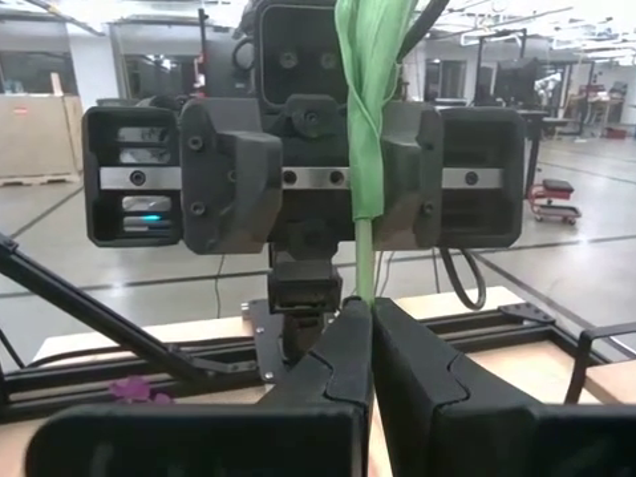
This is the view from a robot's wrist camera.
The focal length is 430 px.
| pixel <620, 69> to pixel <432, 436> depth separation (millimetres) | 4632 |
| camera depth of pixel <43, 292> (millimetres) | 438 |
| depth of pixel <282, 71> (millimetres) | 199 |
